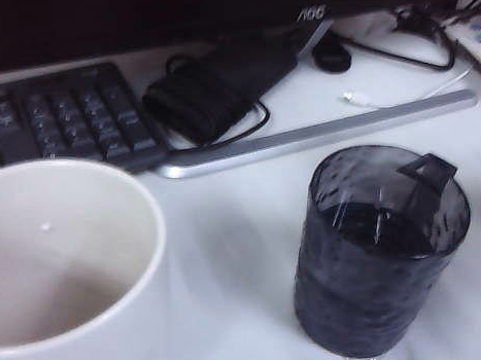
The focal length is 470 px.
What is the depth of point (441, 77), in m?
0.496
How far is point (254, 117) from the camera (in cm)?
42.1
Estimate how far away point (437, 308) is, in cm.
29.8
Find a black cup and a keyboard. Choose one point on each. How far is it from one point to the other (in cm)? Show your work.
Black cup: at (387, 221), depth: about 24.5 cm
Keyboard: at (81, 113), depth: about 35.9 cm
Offset across the image: about 22.1 cm
Depth offset = 35.9 - 24.5 = 11.4 cm
Total distance = sqrt(offset across the image^2 + depth offset^2) = sqrt(22.1^2 + 11.4^2) = 24.9 cm
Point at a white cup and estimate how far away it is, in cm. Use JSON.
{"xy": [52, 247], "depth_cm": 20.8}
